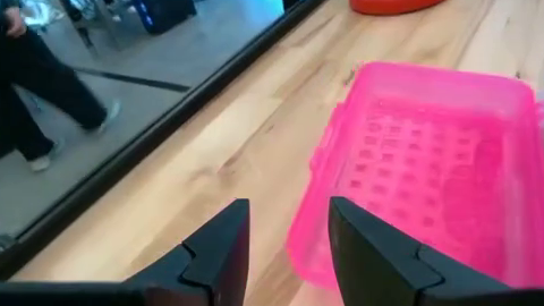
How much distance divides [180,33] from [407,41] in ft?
10.169

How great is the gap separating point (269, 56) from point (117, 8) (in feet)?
11.184

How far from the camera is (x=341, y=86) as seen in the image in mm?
408

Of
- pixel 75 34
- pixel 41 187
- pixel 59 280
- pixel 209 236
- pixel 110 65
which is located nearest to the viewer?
pixel 209 236

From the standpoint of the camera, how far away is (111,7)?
3319mm

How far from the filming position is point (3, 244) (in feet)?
0.995

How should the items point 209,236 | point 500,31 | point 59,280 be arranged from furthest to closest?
point 500,31 > point 59,280 > point 209,236

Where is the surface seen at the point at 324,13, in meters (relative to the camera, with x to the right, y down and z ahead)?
(0.082, -0.219, 0.576)

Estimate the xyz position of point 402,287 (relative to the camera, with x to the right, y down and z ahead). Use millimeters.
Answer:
(22, 23, 64)

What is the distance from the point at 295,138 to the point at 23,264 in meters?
0.266

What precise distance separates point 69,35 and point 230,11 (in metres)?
1.911

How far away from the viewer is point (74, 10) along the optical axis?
349.7cm

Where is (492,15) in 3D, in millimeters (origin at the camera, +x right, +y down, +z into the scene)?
(265, -165, 448)

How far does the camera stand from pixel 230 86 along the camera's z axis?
0.464m

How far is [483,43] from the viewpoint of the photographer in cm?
40.6

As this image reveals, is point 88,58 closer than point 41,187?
No

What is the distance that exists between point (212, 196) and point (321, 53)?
0.256 meters

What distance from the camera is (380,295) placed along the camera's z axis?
2.85 inches

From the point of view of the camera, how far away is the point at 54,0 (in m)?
3.507

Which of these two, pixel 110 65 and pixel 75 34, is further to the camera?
pixel 75 34

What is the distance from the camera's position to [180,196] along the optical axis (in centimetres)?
33.0

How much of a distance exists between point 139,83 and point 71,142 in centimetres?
66.9

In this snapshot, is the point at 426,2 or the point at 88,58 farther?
the point at 88,58
